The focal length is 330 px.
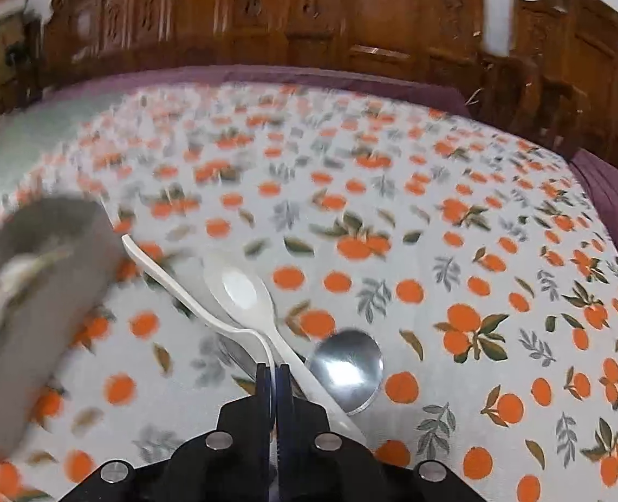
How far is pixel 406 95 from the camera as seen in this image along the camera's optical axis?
90.1 centimetres

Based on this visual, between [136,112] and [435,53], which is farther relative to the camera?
[435,53]

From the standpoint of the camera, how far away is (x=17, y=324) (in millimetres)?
133

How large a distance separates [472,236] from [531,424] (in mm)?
171

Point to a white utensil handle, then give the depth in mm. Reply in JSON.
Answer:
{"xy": [184, 294], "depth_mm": 215}

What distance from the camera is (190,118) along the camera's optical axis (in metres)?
0.448

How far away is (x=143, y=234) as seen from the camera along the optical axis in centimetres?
26.5

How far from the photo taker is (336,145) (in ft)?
1.252

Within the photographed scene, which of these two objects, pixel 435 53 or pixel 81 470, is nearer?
pixel 81 470

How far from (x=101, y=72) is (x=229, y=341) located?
5.536ft

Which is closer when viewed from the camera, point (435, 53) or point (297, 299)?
point (297, 299)

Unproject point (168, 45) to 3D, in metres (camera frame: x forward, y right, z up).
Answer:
(1.119, -0.547, 0.886)

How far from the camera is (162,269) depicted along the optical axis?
236 millimetres

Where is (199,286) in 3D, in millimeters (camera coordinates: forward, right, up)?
(227, -77, -24)

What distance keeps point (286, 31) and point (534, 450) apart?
1.283m

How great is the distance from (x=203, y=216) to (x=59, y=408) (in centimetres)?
19.5

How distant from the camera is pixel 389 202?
0.306m

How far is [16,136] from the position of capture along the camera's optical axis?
0.527 meters
